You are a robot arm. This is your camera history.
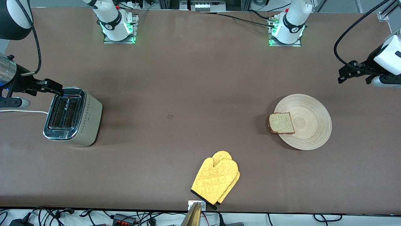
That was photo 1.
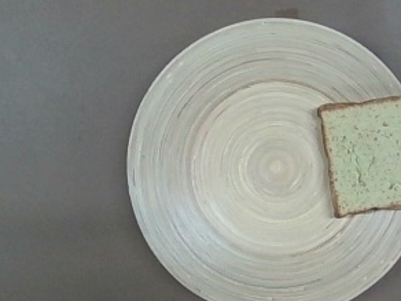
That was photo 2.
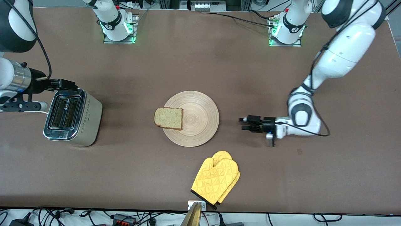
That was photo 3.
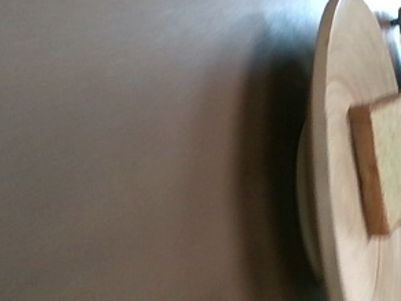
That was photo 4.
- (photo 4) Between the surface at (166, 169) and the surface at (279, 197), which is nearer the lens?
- the surface at (166, 169)
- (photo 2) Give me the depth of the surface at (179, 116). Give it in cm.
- approximately 55.8 cm
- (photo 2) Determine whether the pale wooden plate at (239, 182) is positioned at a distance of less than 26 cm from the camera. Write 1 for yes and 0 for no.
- 0
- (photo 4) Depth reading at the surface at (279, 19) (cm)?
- approximately 35.7 cm
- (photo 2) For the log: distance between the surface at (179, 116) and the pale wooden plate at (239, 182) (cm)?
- approximately 9.3 cm
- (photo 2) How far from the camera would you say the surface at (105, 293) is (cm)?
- approximately 60.9 cm
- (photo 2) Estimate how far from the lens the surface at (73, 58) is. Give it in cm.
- approximately 59.7 cm
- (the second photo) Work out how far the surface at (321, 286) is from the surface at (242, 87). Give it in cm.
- approximately 22.3 cm
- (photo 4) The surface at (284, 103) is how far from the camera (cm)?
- approximately 35.1 cm
